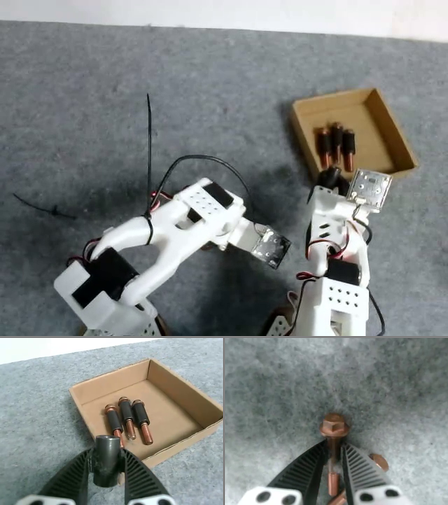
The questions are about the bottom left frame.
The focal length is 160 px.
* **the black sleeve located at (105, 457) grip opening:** 0.021 m
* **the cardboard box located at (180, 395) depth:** 0.244 m
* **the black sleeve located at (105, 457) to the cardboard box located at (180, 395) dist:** 0.185 m
